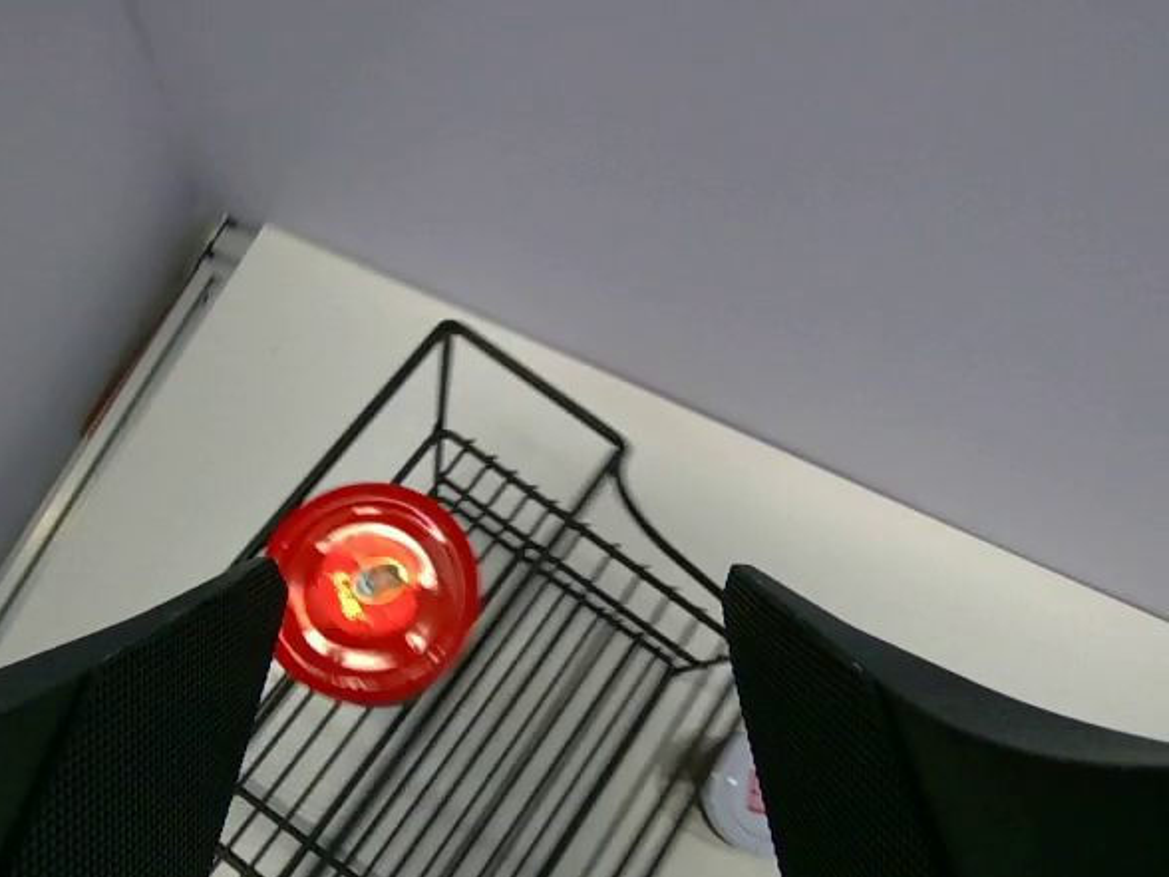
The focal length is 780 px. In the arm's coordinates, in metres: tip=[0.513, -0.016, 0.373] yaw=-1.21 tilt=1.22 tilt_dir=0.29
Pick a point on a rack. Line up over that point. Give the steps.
Rack: pixel (500, 814)
Going straight down, the gripper lands at: (461, 636)
Offset right in the picture: about 0.048 m
Offset up in the picture: about -0.068 m
Picture right, in the arm's axes = (cos(yaw), sin(yaw)) = (cos(-1.21), sin(-1.21)) = (0.353, -0.936)
Picture up, in the arm's axes = (-sin(yaw), cos(yaw)) = (0.936, 0.353)
Move = offset right * picture right + offset up * picture up = 0.048 * (0.353, -0.936) + (-0.068) * (0.936, 0.353) = (-0.047, -0.069) m
Target = tip + move = (0.513, -0.016) + (-0.047, -0.069) = (0.466, -0.085) m
Length of the move = sqrt((-0.047)^2 + (-0.069)^2) = 0.083 m
Lined up to begin with (within 0.02 m)? 0.083 >= 0.02, so no
